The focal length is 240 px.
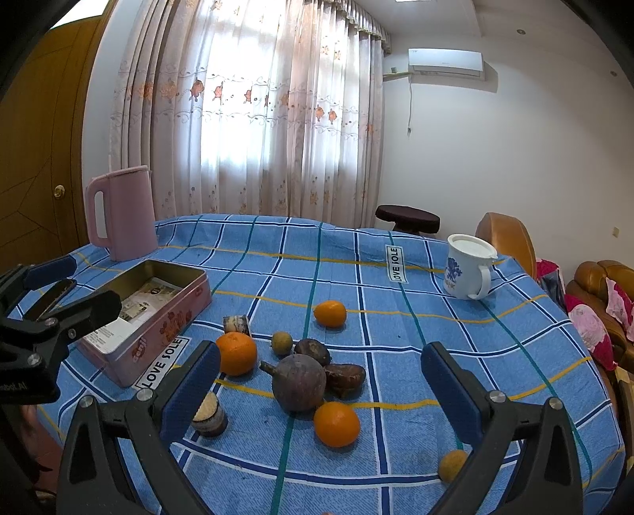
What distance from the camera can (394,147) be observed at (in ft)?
7.53

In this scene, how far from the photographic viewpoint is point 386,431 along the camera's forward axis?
0.561 ft

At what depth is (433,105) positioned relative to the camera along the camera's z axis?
186.3 cm

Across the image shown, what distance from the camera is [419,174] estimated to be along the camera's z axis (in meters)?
2.24

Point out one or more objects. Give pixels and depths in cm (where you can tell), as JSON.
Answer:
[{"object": "small yellow fruit", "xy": [453, 466]}, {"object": "dark round fruit", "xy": [298, 382], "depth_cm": 17.7}]

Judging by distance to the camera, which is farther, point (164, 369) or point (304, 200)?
point (304, 200)

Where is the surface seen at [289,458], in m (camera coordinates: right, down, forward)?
(-0.024, 0.145, 0.148)

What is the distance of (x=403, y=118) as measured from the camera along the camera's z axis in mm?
2102

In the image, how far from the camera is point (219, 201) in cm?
128.2

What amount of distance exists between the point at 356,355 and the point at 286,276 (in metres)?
0.21

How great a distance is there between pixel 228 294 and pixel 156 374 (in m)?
0.18

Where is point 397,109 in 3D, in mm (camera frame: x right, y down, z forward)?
(840, -1767, 2095)

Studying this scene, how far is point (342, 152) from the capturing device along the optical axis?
199.5 cm

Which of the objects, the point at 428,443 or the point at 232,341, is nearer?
the point at 428,443

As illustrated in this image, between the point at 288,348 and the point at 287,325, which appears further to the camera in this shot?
the point at 287,325

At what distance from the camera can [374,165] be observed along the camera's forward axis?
7.513ft

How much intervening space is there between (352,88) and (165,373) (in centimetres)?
236.0

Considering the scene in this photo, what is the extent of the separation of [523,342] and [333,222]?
2.04m
